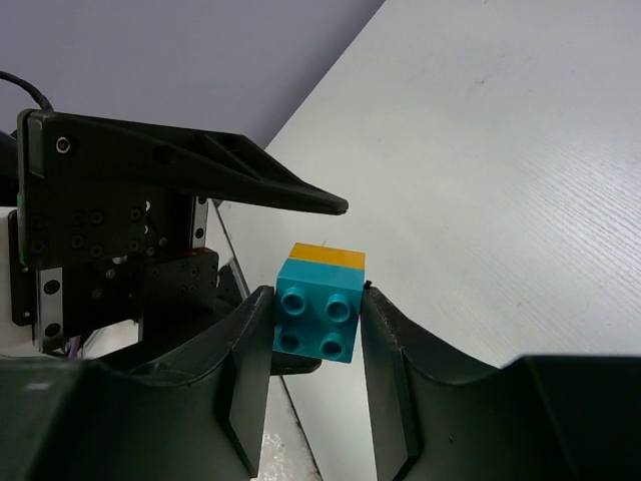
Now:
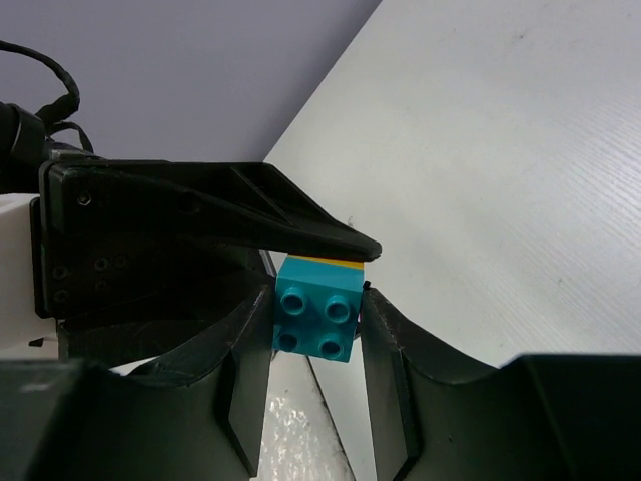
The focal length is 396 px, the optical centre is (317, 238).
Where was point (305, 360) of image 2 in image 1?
[280, 381]
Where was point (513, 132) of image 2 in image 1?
[476, 167]
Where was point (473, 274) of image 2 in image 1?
[441, 297]
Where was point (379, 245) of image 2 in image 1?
moved
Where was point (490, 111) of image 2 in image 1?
[455, 147]
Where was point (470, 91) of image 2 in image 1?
[437, 128]
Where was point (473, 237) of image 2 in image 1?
[441, 263]
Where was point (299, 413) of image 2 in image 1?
[273, 435]
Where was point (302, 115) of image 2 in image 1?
[277, 141]
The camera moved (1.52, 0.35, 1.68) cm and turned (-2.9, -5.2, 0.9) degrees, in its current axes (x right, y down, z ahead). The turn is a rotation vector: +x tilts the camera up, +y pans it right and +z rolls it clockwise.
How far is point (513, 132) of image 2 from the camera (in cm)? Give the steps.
Same point in image 1: (476, 167)
Lens distortion: small
With the camera's turn undone = (476, 167) rotated by (2.9, 5.2, -0.9) degrees = (520, 140)
Disparity in y = 140 - 132 = 8 px, too small to triangulate
Depth ≈ 37.5 cm
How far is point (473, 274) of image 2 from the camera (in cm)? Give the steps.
Same point in image 1: (441, 297)
Lens distortion: small
With the camera's turn undone = (441, 297) rotated by (2.9, 5.2, -0.9) degrees = (482, 276)
Disparity in x = 482 - 473 = 9 px, too small to triangulate
Depth ≈ 35.9 cm
